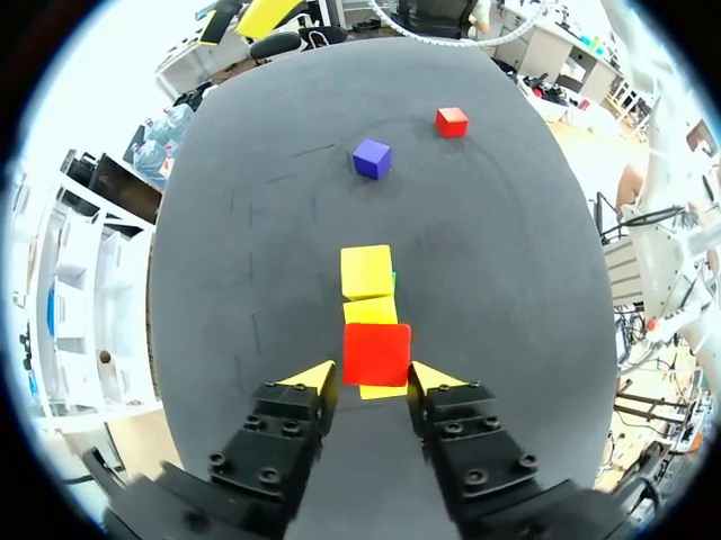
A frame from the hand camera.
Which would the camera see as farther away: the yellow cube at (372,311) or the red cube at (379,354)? the yellow cube
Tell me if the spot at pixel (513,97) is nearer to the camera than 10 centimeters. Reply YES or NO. NO
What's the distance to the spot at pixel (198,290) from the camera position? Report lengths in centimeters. around 24 centimeters
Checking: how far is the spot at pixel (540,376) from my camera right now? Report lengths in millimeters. around 195 millimeters
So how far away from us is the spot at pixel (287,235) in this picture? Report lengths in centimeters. around 25 centimeters
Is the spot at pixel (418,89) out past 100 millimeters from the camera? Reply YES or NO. YES
